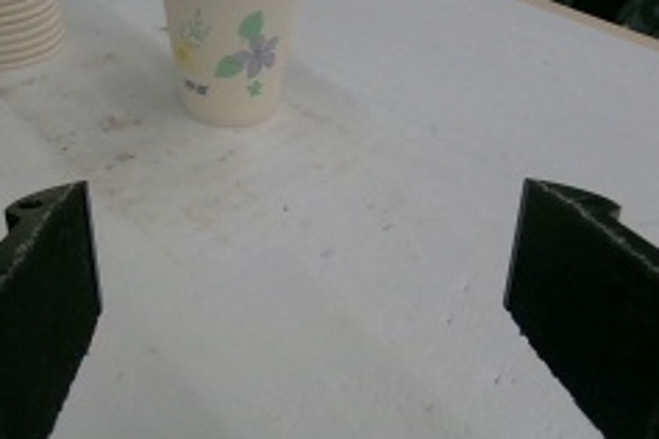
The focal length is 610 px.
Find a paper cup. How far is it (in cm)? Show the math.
Position in the image: (232, 90)
Endpoints: (167, 12), (291, 34)
Span in pixels = √((291 - 167)² + (34 - 12)²) = 126 px
Physical span ≈ 5.8 cm
Depth = focal length · physical span / span in pixels = 610 · 5.8 / 126 = 28.1 cm
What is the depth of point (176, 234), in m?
0.250
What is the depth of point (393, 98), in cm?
33.6
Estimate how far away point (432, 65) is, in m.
0.367
